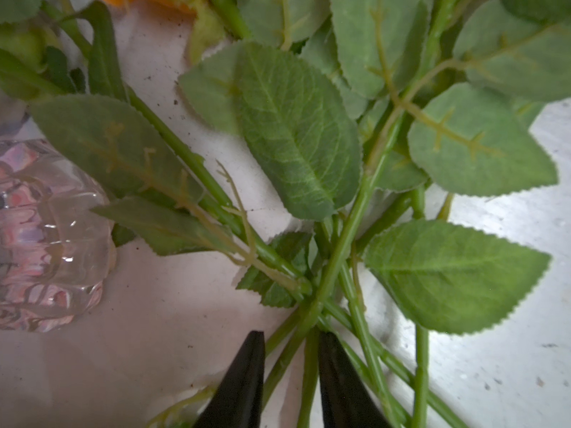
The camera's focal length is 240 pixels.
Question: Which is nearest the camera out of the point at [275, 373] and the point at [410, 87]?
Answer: the point at [410, 87]

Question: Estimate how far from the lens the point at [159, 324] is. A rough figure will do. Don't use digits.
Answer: twelve centimetres

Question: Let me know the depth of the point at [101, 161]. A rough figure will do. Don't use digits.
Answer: eight centimetres

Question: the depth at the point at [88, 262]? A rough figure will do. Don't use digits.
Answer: eleven centimetres

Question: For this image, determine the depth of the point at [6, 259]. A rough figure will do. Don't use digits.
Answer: ten centimetres

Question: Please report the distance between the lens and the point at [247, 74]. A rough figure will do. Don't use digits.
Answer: eight centimetres

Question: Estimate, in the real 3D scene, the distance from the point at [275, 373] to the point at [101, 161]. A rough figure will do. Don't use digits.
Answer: ten centimetres

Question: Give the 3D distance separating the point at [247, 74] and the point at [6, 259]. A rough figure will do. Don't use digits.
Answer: twelve centimetres

